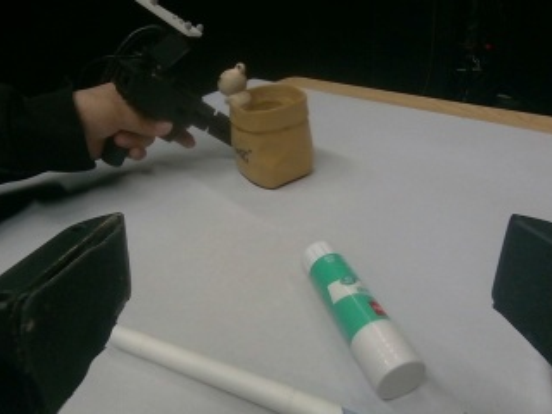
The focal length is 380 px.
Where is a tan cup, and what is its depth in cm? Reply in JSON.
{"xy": [268, 116], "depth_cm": 32.6}
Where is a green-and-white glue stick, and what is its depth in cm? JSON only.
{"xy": [390, 363], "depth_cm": 16.5}
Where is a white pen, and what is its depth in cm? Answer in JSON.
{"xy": [271, 394], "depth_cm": 17.4}
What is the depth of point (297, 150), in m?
0.35
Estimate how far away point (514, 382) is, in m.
0.17
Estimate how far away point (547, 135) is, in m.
0.37
